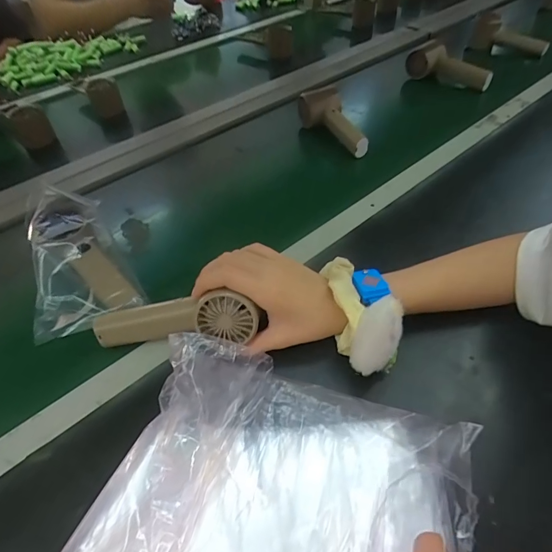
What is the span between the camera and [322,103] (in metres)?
0.61

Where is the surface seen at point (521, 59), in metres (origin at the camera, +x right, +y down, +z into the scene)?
(0.523, -0.462, 0.813)

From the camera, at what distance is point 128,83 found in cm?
130.0

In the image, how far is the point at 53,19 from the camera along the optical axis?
3.795 feet

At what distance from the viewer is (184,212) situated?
62.2 cm

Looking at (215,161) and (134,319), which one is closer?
(134,319)

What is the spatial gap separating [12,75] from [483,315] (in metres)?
1.11

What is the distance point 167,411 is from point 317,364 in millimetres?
137

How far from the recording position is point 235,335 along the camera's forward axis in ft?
1.06

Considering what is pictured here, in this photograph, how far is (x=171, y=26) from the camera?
108.0 centimetres

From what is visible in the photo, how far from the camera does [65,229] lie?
1.361 feet

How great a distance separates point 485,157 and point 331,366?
0.42 meters

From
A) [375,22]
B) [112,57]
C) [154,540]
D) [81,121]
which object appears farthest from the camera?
[375,22]

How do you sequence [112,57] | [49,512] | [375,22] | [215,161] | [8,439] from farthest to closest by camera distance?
[375,22] > [112,57] > [215,161] > [8,439] > [49,512]

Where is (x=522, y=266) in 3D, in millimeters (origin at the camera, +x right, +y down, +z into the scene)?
(226, -9, 349)

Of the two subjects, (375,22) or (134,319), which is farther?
(375,22)

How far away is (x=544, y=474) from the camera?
0.952ft

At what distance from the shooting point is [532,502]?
27.7 centimetres

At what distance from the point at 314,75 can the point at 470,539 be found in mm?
841

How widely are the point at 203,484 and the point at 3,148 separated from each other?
704mm

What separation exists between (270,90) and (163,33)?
0.56m

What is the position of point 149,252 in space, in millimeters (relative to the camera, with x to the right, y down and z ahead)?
(-183, -34, 552)

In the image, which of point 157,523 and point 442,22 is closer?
point 157,523
